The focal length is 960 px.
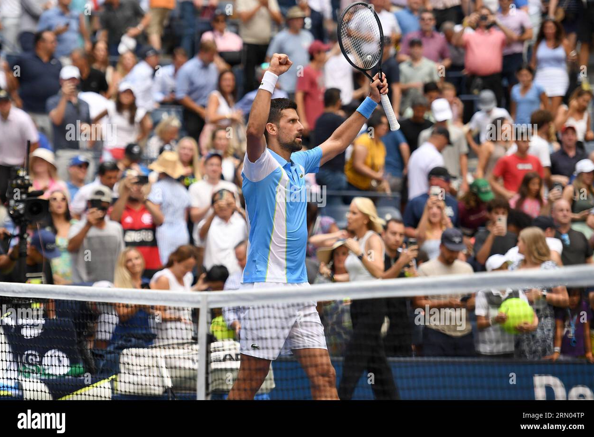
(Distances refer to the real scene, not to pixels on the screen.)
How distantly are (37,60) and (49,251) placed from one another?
4185 mm

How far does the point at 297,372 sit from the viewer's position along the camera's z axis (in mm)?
5982

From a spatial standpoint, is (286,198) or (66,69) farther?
(66,69)

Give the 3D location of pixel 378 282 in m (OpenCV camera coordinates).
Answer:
(0.42, 0.33, 4.96)

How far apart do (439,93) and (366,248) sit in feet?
14.3

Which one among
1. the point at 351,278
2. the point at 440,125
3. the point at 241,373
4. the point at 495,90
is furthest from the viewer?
the point at 495,90

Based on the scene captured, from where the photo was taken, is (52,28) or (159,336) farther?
(52,28)

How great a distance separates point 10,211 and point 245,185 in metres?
3.55

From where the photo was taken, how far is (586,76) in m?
13.5

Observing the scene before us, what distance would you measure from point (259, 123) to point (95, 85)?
778cm

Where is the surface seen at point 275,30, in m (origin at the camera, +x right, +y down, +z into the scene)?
(-0.32, -2.73, 13.97)

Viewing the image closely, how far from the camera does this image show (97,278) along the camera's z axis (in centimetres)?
908

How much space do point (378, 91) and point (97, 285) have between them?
3762mm

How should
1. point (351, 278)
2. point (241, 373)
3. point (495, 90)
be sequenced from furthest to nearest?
point (495, 90), point (351, 278), point (241, 373)

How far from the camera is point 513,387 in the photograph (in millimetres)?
5719

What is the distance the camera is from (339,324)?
20.3 ft

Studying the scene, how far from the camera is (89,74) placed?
12.6 metres

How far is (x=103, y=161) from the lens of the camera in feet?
33.1

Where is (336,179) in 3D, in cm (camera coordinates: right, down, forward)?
(44, -44, 1062)

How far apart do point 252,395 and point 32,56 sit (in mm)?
8255

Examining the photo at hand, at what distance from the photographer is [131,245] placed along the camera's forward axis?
953 centimetres

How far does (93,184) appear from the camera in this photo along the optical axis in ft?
33.0

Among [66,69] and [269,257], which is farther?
[66,69]
